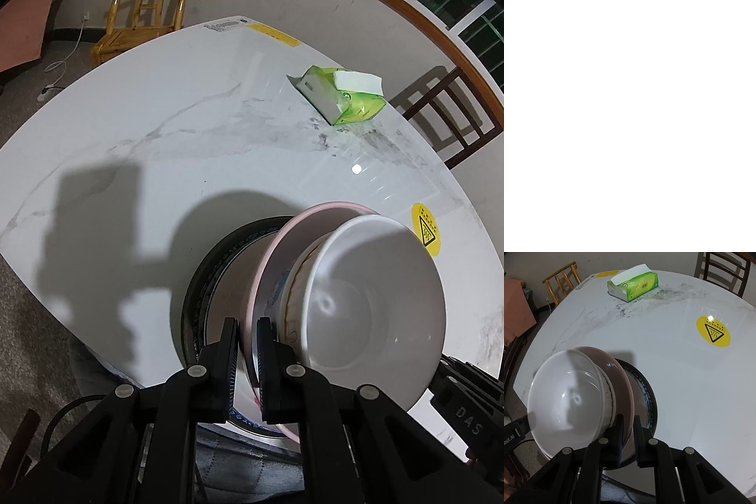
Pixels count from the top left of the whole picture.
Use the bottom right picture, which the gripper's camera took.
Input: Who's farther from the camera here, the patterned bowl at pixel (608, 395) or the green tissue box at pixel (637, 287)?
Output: the green tissue box
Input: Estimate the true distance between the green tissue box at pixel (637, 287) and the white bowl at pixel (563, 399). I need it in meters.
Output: approximately 0.320 m
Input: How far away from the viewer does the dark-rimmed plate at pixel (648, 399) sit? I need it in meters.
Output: approximately 0.167 m
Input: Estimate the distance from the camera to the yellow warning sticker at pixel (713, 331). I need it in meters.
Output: approximately 0.219 m
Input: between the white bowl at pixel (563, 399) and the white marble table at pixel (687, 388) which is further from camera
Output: the white marble table
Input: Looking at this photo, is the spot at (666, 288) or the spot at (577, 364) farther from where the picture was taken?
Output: the spot at (666, 288)
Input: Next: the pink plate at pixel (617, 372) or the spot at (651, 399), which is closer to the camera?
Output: the pink plate at pixel (617, 372)
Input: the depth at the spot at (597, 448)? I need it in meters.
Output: approximately 0.065 m
